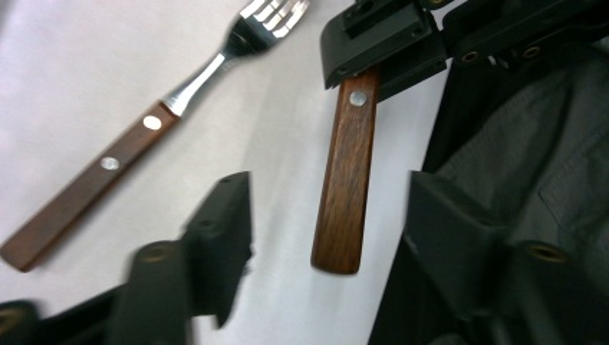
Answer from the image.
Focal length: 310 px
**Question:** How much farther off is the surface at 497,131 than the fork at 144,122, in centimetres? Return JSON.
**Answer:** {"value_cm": 9.8}

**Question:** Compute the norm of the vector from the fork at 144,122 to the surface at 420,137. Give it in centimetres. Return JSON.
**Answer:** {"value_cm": 14.5}

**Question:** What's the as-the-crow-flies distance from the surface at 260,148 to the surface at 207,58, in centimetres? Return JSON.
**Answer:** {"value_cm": 5.4}

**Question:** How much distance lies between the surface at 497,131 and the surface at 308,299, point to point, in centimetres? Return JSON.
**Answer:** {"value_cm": 19.7}

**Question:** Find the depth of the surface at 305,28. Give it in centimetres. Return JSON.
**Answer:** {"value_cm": 17.0}

